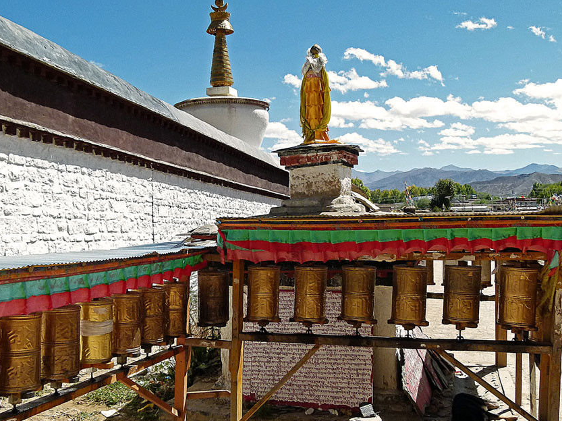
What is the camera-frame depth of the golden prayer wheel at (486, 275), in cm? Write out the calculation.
Opposite edges: (485, 259), (486, 287)
Physical size parallel to the image plane: about 37.1 cm
Size in the image = sqrt((486 - 485)^2 + (287 - 259)^2) = 28 px
Focal length: about 470 px
Depth = focal length * physical size / size in the image = 470 * 37.1 / 28 = 622.8 cm
